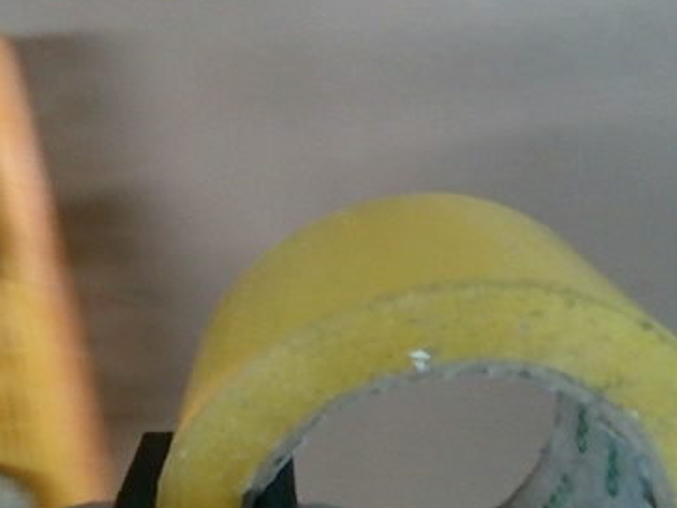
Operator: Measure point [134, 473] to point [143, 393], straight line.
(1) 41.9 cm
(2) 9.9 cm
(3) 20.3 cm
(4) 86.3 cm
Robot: (3) 20.3 cm
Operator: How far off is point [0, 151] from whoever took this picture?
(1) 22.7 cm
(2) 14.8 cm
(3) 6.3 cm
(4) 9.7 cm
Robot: (1) 22.7 cm
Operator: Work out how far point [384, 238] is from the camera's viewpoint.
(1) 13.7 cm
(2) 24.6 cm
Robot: (1) 13.7 cm
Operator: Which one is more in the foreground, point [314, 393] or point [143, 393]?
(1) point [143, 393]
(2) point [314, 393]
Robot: (2) point [314, 393]
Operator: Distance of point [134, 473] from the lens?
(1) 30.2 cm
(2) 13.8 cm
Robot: (2) 13.8 cm
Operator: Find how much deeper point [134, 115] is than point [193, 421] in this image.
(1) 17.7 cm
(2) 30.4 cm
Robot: (1) 17.7 cm
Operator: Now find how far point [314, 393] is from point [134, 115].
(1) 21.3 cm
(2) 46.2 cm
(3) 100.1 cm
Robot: (1) 21.3 cm
